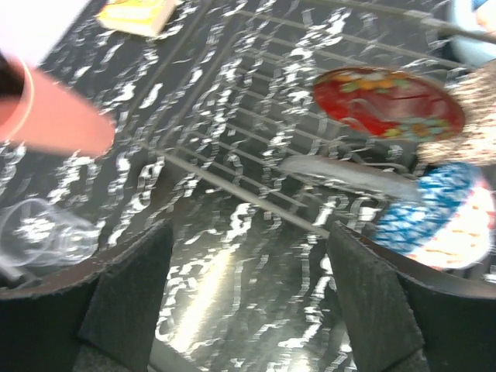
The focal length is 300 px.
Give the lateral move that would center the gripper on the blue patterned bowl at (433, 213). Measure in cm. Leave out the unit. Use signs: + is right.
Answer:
19.6
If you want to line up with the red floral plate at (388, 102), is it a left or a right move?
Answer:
right
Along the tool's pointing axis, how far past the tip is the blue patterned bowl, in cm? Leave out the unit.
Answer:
10.4
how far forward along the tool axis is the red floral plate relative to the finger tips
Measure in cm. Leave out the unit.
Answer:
18.4
